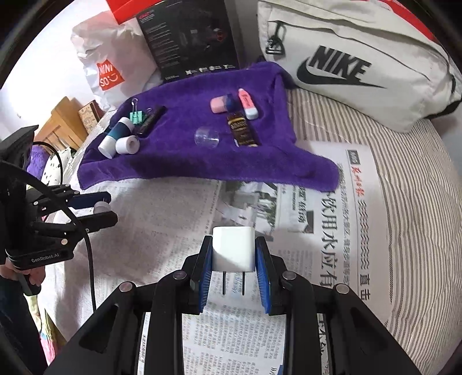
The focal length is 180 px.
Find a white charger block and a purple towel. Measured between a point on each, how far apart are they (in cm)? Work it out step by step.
White charger block: at (233, 254), depth: about 10.1 cm
Purple towel: at (169, 151), depth: about 17.9 cm
Difference across the image: about 10.8 cm
Depth difference = 17.9 - 10.1 = 7.8 cm
Straight-line distance = sqrt(difference across the image^2 + depth difference^2) = sqrt(10.8^2 + 7.8^2) = 13.3 cm
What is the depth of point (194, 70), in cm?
34.9
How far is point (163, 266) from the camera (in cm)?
15.4
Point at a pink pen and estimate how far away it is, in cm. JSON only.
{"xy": [251, 111], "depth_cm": 21.9}
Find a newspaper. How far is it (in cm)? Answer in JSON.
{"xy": [331, 237], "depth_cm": 13.8}
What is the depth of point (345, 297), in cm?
5.8
